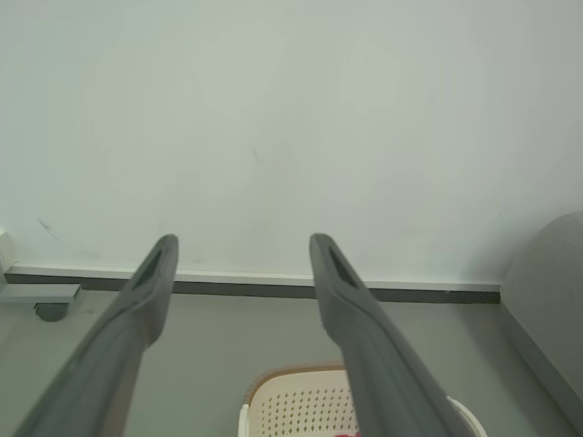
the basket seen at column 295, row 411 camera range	50 centimetres
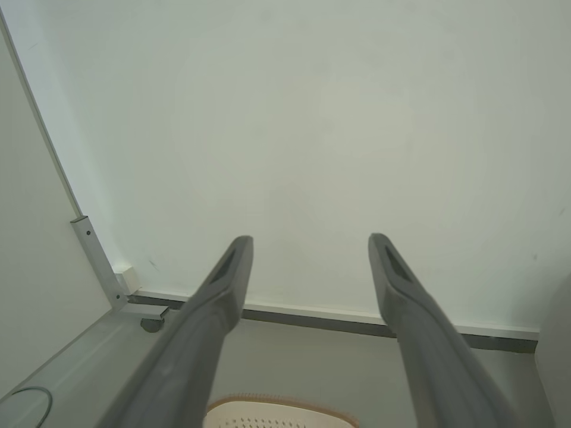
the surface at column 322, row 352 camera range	69 centimetres
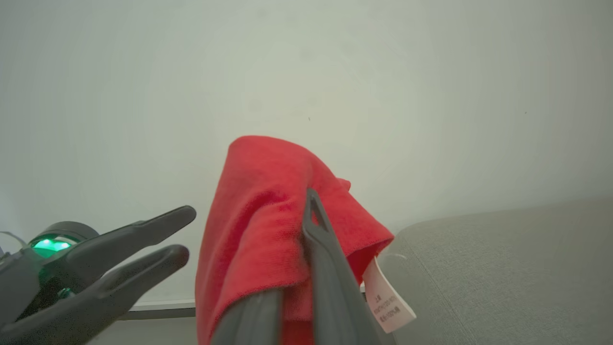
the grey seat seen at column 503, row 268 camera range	35 centimetres
